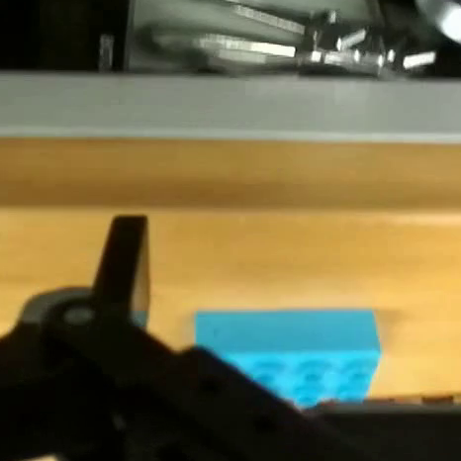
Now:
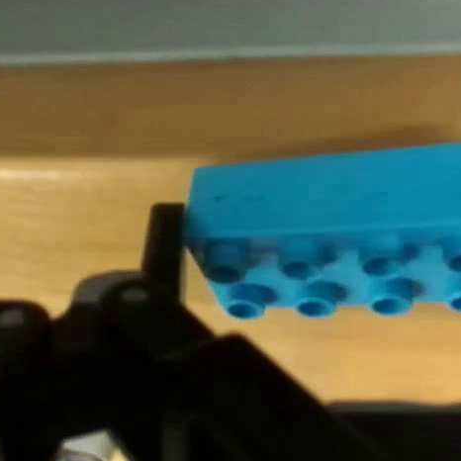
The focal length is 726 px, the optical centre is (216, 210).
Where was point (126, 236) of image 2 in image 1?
[23, 272]
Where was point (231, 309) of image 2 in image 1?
hidden
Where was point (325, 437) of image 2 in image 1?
on the gripper
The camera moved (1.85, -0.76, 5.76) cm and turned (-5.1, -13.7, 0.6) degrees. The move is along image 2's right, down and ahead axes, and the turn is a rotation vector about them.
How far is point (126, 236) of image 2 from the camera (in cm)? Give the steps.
In image 1: (23, 272)
Lens distortion: small
Without the rotation = (23, 272) rotated by (5.1, 13.7, -0.6) degrees = (202, 207)
Shift in x = 202 − 126 = 76 px
Pixels from centre = 202 − 216 = -14 px
Depth = (focal length × move right − pixels from centre × move ahead) / shift = (726 × 1.85 − (-14) × 5.76) / 76 = (1343.1 − (-80.64)) / 76 = 1423.74 / 76 = 18.7 cm
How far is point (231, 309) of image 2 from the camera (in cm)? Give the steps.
In image 1: hidden, so can't triangulate
Depth ≈ 16.9 cm
